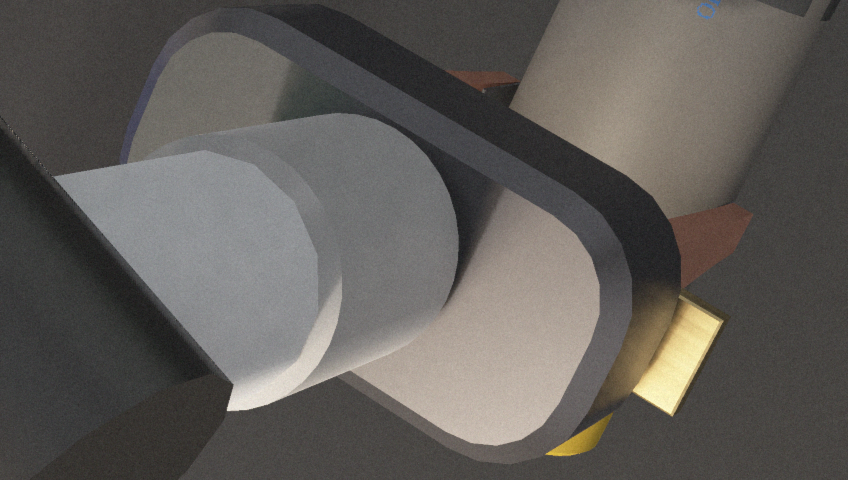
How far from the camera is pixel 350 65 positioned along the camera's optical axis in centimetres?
38.4

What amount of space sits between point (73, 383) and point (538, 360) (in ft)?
0.46

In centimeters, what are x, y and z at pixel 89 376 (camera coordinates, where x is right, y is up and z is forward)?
(-4.0, -1.6, 24.9)

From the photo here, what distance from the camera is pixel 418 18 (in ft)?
2.68

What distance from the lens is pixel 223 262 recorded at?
11.96 inches

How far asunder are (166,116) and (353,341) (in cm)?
7.8

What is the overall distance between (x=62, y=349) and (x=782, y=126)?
587mm

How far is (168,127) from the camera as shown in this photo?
398 millimetres

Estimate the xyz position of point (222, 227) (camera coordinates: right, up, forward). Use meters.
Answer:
(-0.030, 0.002, 0.307)

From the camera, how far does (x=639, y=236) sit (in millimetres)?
376

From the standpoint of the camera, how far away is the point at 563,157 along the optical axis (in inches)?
15.26

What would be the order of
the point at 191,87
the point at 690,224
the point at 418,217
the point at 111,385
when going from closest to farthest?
the point at 111,385 < the point at 418,217 < the point at 191,87 < the point at 690,224

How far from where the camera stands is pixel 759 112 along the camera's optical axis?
49.1cm

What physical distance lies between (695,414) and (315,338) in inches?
17.78

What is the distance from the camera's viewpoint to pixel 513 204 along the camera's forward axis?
37.0cm

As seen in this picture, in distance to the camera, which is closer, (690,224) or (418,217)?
(418,217)

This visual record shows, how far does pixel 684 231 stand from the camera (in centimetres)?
45.0

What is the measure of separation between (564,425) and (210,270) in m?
0.10

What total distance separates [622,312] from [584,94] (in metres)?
0.13

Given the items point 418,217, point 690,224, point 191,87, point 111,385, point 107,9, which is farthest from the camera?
point 107,9

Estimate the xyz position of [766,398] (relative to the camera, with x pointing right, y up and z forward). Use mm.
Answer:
(126, -58, 768)

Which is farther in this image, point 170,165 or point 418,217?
point 418,217

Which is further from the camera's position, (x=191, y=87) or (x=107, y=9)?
(x=107, y=9)
